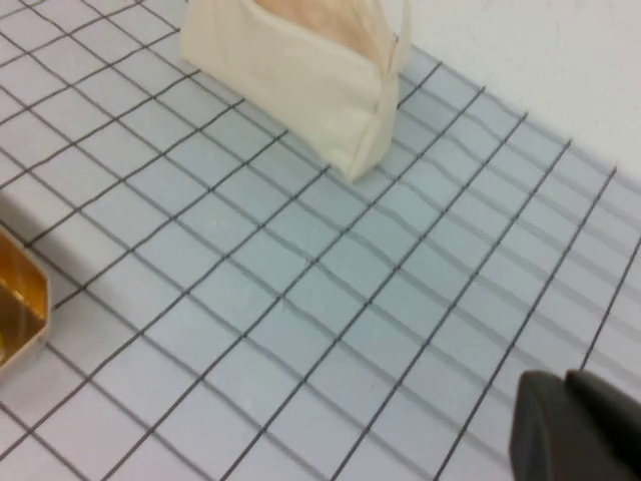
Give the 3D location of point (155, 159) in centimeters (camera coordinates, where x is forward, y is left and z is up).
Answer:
(46.1, 12.3, 7.1)

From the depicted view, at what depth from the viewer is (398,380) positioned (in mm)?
396

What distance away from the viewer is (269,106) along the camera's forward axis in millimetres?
485

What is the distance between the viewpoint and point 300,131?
0.480 m

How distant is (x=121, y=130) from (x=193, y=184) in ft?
0.242

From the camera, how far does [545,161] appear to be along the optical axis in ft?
1.834

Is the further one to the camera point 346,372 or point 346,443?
point 346,372

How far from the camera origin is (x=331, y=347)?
0.399 meters

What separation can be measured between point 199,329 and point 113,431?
0.079 metres

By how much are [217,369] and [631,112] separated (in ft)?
1.386

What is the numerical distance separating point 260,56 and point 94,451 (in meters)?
0.291

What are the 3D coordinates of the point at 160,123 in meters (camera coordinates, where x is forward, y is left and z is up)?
(0.482, 0.125, 0.103)

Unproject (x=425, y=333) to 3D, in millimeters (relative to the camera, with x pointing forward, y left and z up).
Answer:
(422, -74, -55)

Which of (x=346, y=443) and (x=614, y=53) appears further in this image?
(x=614, y=53)

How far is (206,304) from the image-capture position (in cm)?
39.8

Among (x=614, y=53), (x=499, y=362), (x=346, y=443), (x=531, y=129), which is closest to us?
(x=346, y=443)

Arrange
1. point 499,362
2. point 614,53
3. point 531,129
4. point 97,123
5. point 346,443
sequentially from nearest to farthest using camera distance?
point 346,443
point 499,362
point 97,123
point 614,53
point 531,129

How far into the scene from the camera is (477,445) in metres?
0.381

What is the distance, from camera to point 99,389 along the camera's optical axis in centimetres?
35.1

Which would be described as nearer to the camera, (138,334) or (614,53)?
(138,334)

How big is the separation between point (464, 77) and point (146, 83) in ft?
1.002

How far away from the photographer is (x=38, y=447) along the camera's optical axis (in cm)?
32.7

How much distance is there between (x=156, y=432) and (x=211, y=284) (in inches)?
4.12
